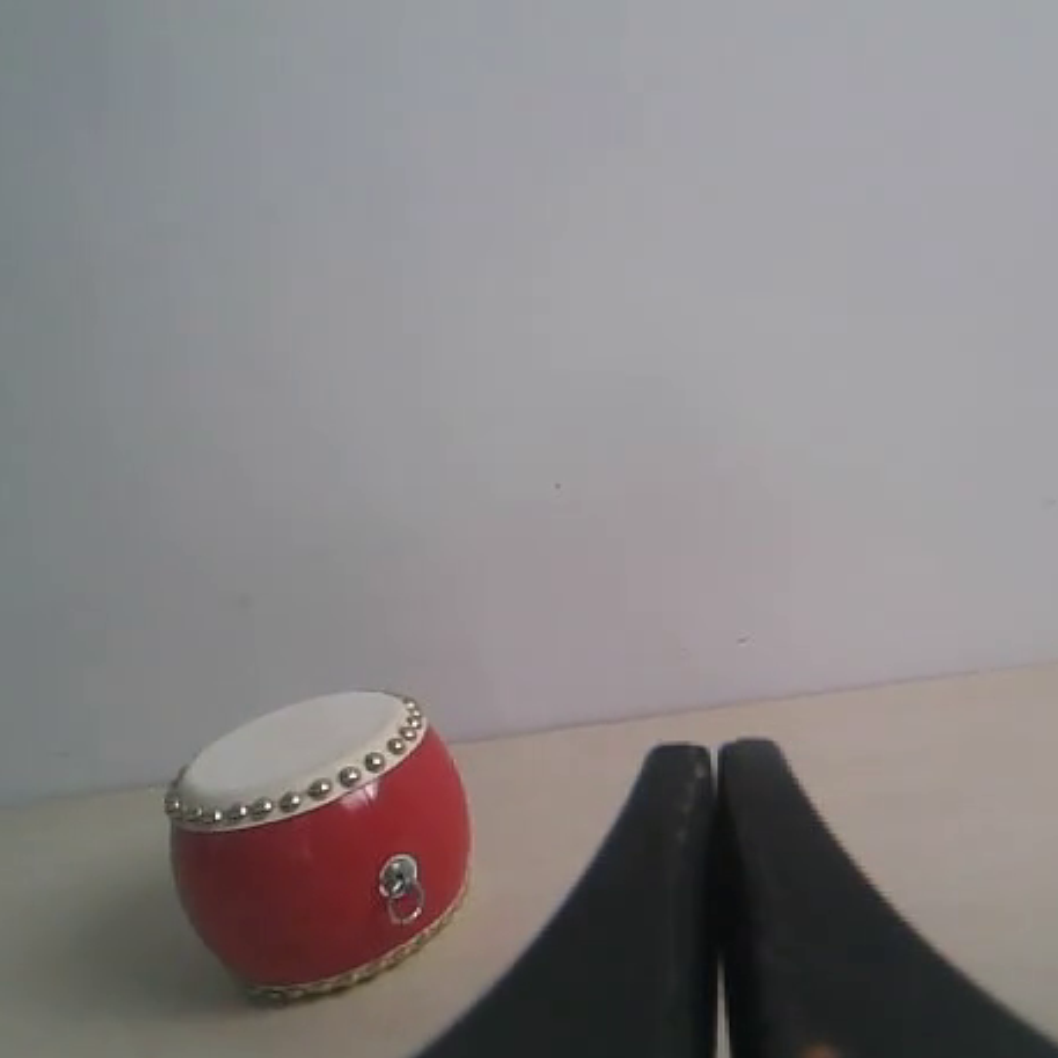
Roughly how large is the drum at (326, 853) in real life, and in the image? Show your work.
True size ≈ 13.6 cm
Endpoints: (268, 717), (376, 970)
Size in the image = √((376 - 268)² + (970 - 717)²) = 275 px
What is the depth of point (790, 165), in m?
0.611
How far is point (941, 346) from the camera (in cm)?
63.4
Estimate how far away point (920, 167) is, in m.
0.605
